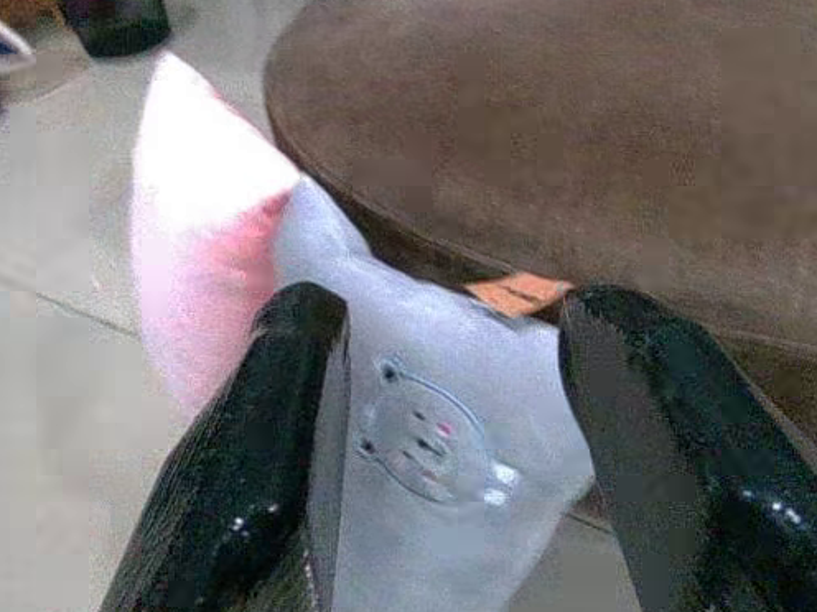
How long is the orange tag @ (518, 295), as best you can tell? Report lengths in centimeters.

5.0 cm

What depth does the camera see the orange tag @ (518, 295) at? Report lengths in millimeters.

369 mm

